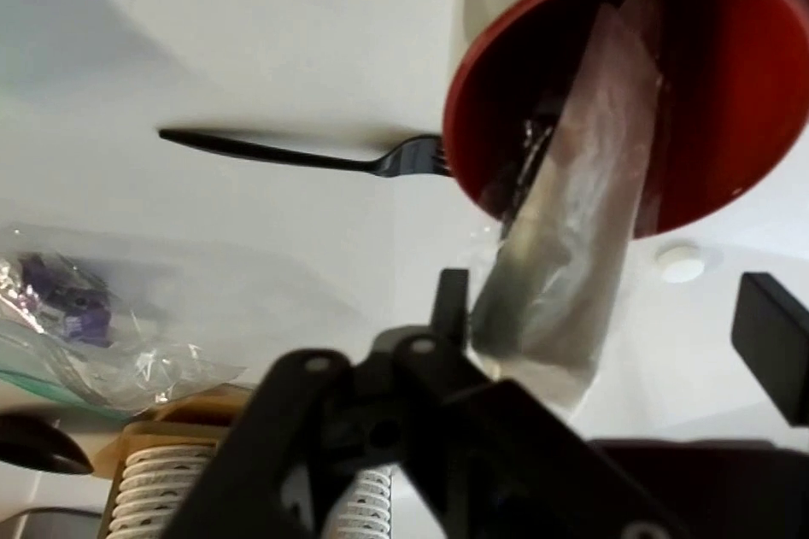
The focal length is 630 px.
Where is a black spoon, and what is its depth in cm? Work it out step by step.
Location: (15, 439)
Endpoints: (12, 464), (23, 416)
Span in the image = √((23 - 12)² + (464 - 416)²) = 49 px
Physical span ≈ 3.9 cm
Depth = focal length · physical span / span in the image = 630 · 3.9 / 49 = 50.1 cm
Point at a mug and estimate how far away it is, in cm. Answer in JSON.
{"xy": [770, 83], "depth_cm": 15.7}
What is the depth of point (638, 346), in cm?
50.0
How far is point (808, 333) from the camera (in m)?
0.129
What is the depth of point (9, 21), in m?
0.228
